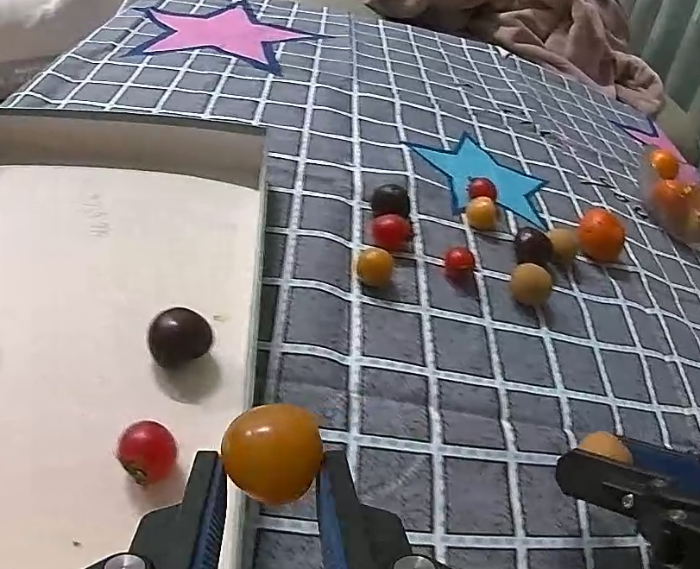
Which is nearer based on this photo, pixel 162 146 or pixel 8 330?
pixel 8 330

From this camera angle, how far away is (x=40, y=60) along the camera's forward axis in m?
0.972

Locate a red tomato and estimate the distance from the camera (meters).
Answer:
[148,451], 0.173 meters

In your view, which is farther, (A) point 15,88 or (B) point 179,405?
(A) point 15,88

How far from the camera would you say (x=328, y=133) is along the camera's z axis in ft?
1.335

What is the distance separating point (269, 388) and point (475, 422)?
0.099 meters

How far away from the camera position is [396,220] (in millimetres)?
314

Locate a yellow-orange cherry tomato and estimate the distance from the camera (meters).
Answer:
(271, 464), 0.107 meters

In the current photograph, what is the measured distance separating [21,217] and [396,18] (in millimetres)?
887

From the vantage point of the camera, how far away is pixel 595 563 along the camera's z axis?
206 mm

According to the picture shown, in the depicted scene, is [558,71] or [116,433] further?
[558,71]

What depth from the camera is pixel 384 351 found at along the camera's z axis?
26.3 centimetres

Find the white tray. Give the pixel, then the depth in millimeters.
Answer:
(94, 121), 306 millimeters

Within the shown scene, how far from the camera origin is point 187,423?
0.206m

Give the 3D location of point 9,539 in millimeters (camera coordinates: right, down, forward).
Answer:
(-122, 92, 149)

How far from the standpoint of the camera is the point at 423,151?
0.422m

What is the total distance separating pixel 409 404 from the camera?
24.5 centimetres

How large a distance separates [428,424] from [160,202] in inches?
7.72

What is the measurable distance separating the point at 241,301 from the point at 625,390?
231 millimetres

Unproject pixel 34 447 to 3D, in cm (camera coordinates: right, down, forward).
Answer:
(-12.4, 6.4, 17.7)
